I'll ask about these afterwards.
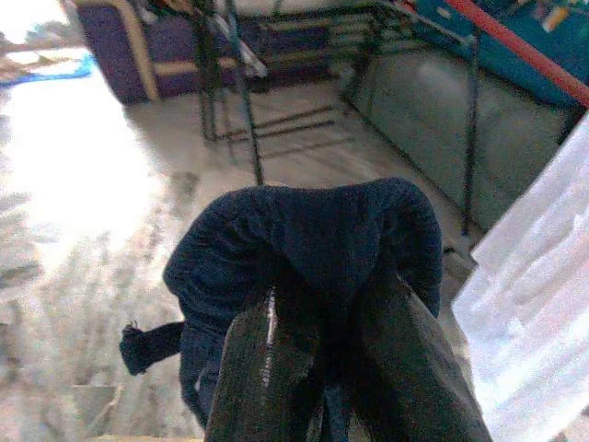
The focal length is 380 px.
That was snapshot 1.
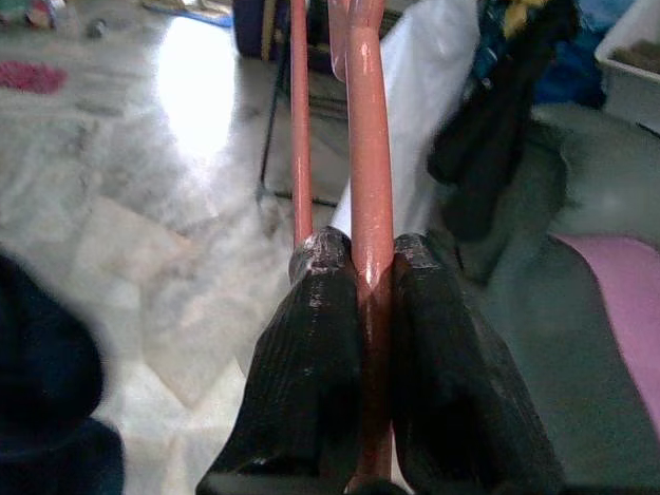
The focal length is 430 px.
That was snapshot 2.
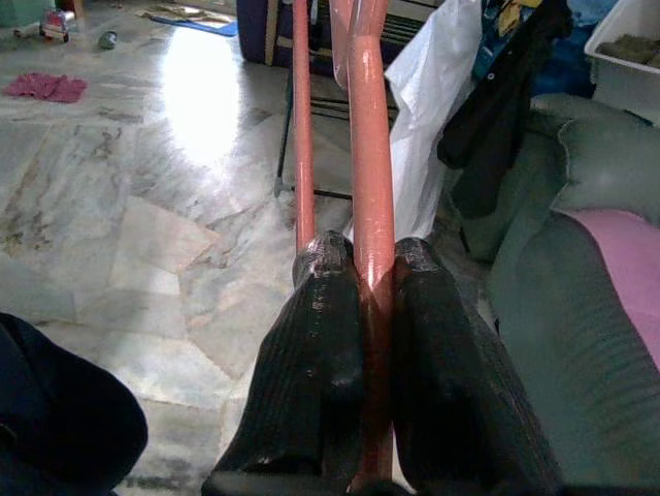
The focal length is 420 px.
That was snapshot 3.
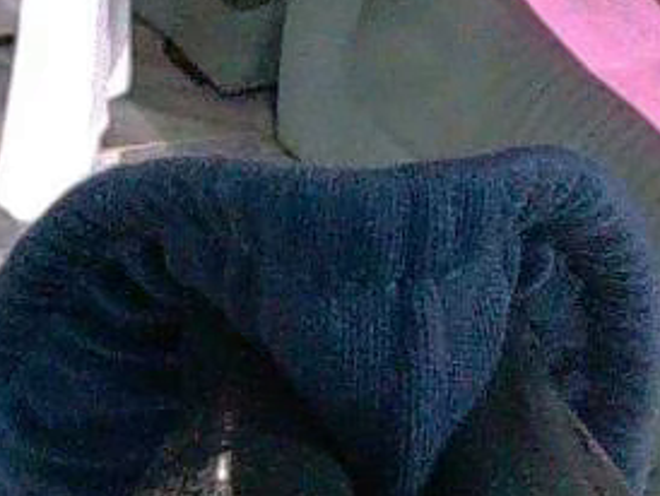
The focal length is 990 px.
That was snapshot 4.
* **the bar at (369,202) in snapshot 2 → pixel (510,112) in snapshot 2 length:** 0.79 meters
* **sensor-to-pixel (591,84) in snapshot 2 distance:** 0.99 meters
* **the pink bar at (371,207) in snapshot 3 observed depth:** 0.09 meters
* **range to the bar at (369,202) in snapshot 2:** 0.09 meters
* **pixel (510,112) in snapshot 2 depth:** 0.77 meters
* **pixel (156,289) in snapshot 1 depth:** 0.90 meters
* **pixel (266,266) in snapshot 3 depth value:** 1.11 meters
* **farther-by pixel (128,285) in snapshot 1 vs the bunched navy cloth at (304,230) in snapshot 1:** 0.84 meters
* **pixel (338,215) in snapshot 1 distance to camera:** 0.07 meters
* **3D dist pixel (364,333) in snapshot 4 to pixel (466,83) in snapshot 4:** 0.94 meters
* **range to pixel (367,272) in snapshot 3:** 0.08 meters
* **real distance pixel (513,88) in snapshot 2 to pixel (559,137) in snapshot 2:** 0.18 meters
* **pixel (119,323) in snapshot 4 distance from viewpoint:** 0.09 meters
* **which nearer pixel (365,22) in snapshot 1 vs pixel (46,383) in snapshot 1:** Pixel (46,383) in snapshot 1
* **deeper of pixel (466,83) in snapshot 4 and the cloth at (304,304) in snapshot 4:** Pixel (466,83) in snapshot 4
